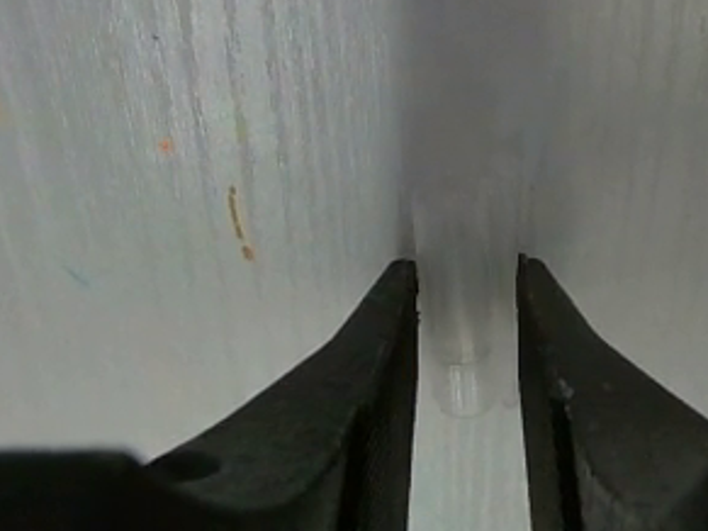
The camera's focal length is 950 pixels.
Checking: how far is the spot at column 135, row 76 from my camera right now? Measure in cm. 13.5 cm
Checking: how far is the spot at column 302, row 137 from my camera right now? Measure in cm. 13.8 cm
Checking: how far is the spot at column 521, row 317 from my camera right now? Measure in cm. 12.6 cm
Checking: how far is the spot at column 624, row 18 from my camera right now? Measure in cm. 12.2 cm
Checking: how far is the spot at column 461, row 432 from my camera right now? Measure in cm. 16.8 cm
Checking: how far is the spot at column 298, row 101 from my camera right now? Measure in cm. 13.5 cm
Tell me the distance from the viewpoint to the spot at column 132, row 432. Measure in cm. 17.4 cm
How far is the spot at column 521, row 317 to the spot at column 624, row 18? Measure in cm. 4.3 cm
